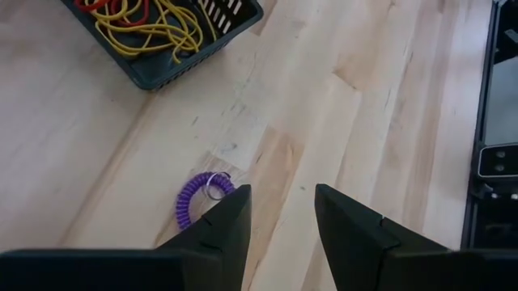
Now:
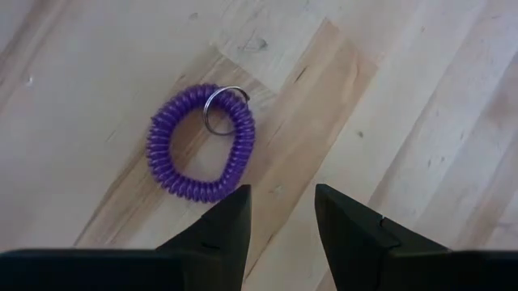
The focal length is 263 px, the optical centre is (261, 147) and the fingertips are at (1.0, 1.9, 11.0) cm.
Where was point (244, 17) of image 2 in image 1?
[223, 132]
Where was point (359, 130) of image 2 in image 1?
[301, 186]
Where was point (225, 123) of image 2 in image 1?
[219, 192]
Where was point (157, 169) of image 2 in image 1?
[182, 224]
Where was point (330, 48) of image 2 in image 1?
[273, 141]
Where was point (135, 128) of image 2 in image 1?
[168, 202]
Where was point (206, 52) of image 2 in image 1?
[204, 155]
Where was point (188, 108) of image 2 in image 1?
[197, 186]
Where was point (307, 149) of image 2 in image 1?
[271, 202]
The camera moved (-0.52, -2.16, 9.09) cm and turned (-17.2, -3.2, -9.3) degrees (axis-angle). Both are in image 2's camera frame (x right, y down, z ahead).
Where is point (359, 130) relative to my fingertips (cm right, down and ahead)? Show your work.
Match in image 1: (301, 186)
Lens distortion: small
Corrected for the turn = (301, 186) rotated by (17.2, 3.2, 9.3) degrees = (316, 114)
Shift in x = 316 - 359 = -43 px
Pixels from centre = 316 - 261 = 55 px
Depth = (focal length · move right - pixels from centre · move ahead) / shift = (263 · (-0.52) - 55 · 9.09) / (-43) = (-136.76 - 499.95) / (-43) = -636.71 / (-43) = 14.8 cm
Right of the camera = (x - centre x) · depth / focal length = (359 - 261) · 14.8 / 263 = 5.5 cm
Down from the camera = (y - centre y) · depth / focal length = (130 - 147) · 14.8 / 263 = -1.0 cm
Offset = (right, down, depth) - fingertips = (5.5, -1.0, 14.8) - (1.0, 1.9, 11.0) = (4.5, -2.9, 3.8) cm
Would the fingertips close on that exact spot? no
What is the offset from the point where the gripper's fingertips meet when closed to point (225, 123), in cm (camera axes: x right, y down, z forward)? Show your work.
Match in image 1: (219, 192)
Lens distortion: small
Corrected for the turn = (219, 192) rotated by (17.2, 3.2, 9.3) degrees = (234, 107)
Shift in y = 107 - 123 = -16 px
Pixels from centre = 107 - 147 = -40 px
Depth = (focal length · move down - pixels from centre · move ahead) / shift = (263 · (-2.16) - (-40) · 9.09) / (-16) = (-568.08 - (-363.6)) / (-16) = -204.48 / (-16) = 12.8 cm
Right of the camera = (x - centre x) · depth / focal length = (225 - 261) · 12.8 / 263 = -1.8 cm
Down from the camera = (y - centre y) · depth / focal length = (123 - 147) · 12.8 / 263 = -1.2 cm
Offset = (right, down, depth) - fingertips = (-1.8, -1.2, 12.8) - (1.0, 1.9, 11.0) = (-2.8, -3.1, 1.8) cm
Would the fingertips close on that exact spot? no
